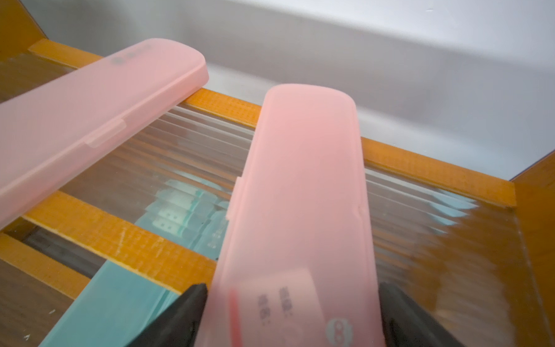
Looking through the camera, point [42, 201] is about 5 in away.
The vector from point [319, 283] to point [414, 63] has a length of 12 in.
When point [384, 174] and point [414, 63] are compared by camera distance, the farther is point [414, 63].
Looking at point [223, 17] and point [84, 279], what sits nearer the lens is point [84, 279].
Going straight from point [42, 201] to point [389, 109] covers 15 in.
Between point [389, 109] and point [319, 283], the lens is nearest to point [319, 283].
